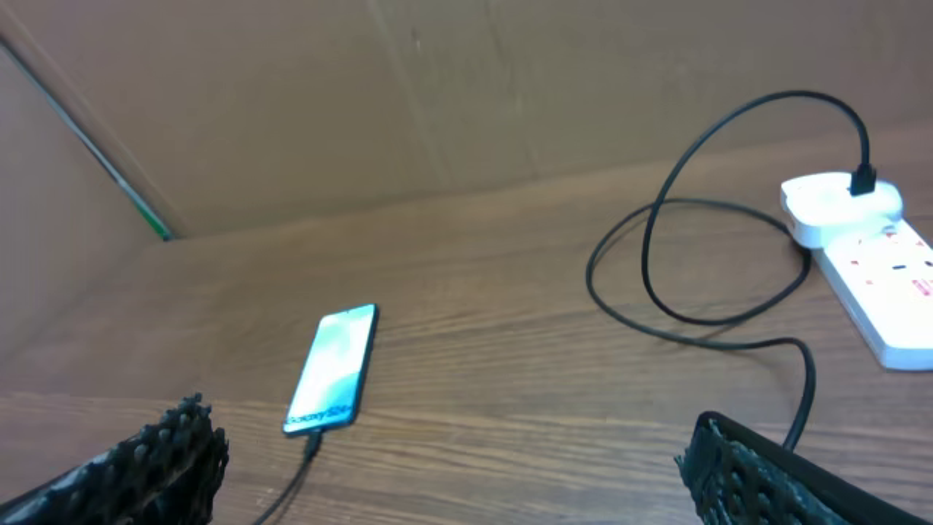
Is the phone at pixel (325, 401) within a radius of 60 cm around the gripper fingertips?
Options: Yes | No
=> Yes
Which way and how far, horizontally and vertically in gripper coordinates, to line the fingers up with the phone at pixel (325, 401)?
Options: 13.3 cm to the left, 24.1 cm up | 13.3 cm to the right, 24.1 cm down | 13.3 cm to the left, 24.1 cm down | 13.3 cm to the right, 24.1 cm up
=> 13.3 cm to the left, 24.1 cm down
